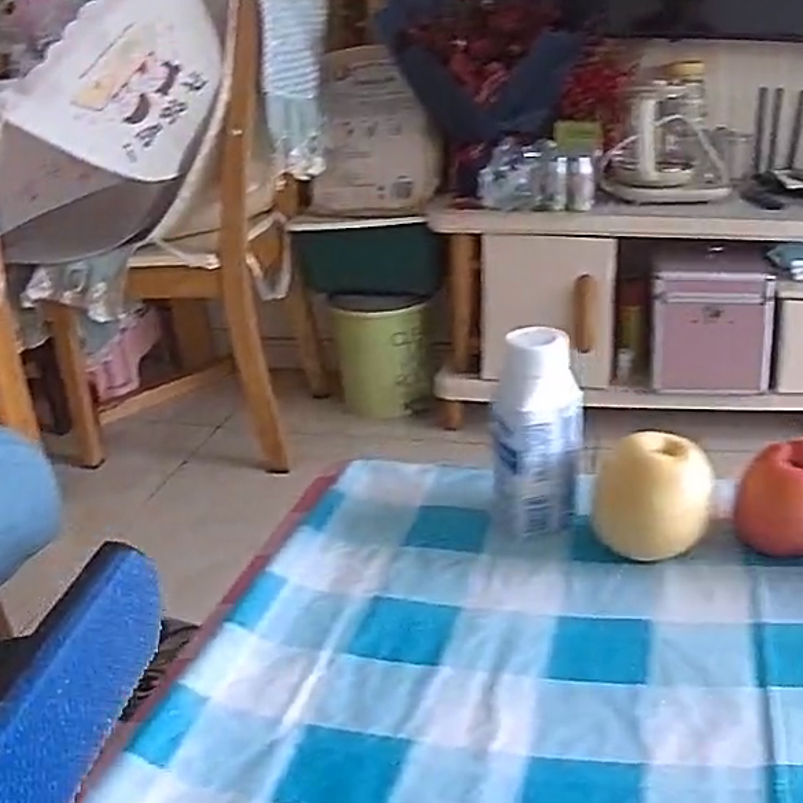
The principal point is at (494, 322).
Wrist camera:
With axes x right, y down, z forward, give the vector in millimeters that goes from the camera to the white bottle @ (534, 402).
(18, 56, 522)

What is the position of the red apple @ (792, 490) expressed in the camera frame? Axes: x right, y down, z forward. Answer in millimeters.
(177, 111, 494)

